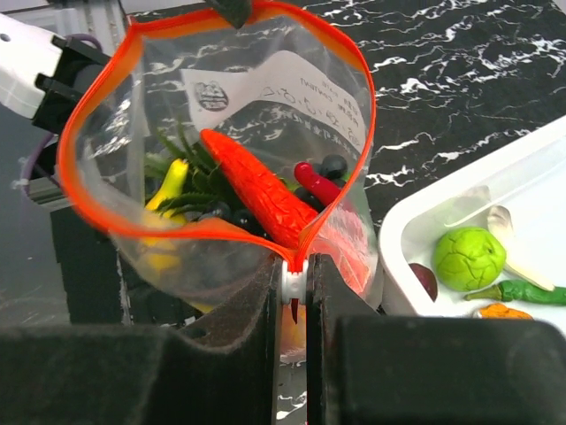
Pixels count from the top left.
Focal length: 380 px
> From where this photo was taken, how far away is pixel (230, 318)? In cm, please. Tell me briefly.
The range from the camera to pixel (230, 318) is 8.3 centimetres.
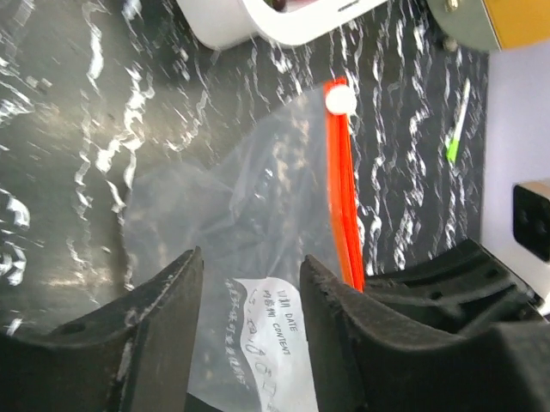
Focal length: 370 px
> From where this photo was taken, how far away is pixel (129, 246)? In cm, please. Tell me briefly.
The range from the camera to pixel (129, 246) is 38.0 centimetres.
